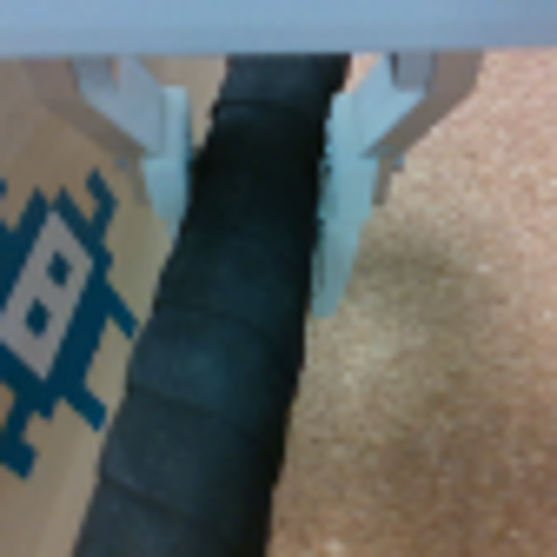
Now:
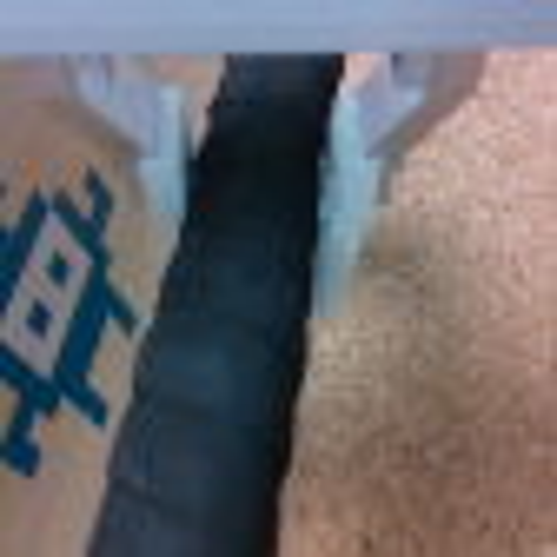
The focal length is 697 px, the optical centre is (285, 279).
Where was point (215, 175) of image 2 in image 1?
moved
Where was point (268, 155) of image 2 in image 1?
moved
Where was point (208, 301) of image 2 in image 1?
moved
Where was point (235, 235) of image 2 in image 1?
moved
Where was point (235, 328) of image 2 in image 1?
moved
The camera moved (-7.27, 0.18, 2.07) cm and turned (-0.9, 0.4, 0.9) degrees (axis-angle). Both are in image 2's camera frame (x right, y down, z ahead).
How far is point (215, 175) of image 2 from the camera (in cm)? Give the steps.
In image 1: it moved, so can't triangulate
Depth by eye ≈ 16.1 cm
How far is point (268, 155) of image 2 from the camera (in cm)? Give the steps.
In image 1: it moved, so can't triangulate
Depth by eye ≈ 16.1 cm
